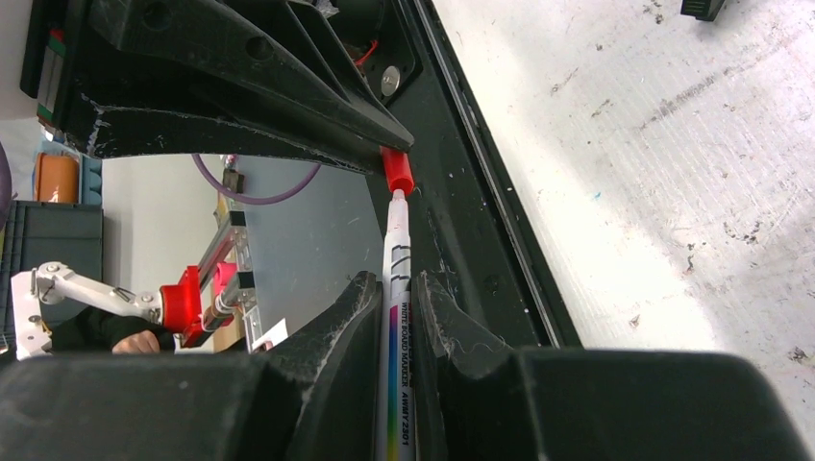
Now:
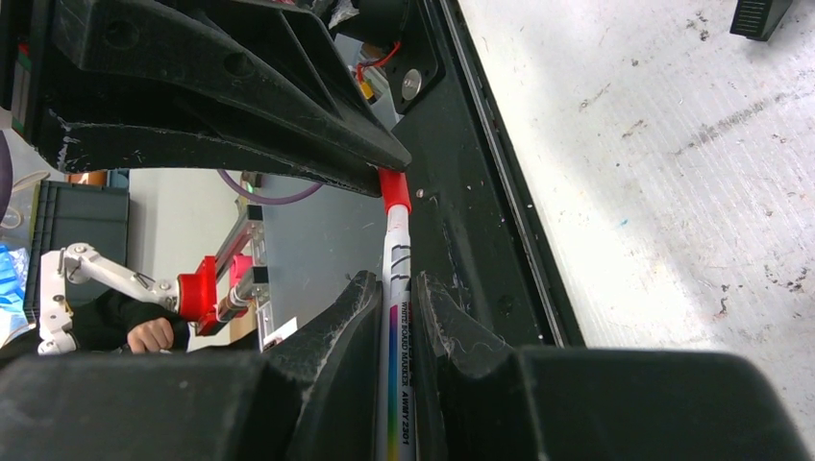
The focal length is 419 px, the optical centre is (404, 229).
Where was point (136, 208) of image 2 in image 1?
[111, 225]
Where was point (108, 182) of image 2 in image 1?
[79, 200]
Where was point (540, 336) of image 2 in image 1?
[526, 310]
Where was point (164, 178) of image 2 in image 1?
[139, 192]
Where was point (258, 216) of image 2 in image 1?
[240, 222]
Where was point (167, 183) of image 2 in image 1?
[142, 198]
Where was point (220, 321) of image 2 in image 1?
[206, 330]
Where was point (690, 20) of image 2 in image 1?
[646, 6]
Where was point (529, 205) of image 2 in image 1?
[508, 188]
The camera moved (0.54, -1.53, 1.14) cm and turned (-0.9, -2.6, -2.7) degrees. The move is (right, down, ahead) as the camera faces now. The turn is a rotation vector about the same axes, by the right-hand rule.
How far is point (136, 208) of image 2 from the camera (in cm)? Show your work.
Match in image 1: (111, 225)
Lens distortion: small
Without the rotation = (111, 225) rotated by (0.9, 2.6, 2.7) degrees = (139, 206)
Parallax in x = 139 - 136 = 3 px, too small to triangulate
Estimated depth ≈ 216.0 cm
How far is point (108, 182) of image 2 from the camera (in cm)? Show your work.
Match in image 1: (79, 200)
Lens distortion: small
Without the rotation = (79, 200) rotated by (0.9, 2.6, 2.7) degrees = (110, 180)
Parallax in x = 110 - 108 = 2 px, too small to triangulate
Estimated depth ≈ 211.2 cm
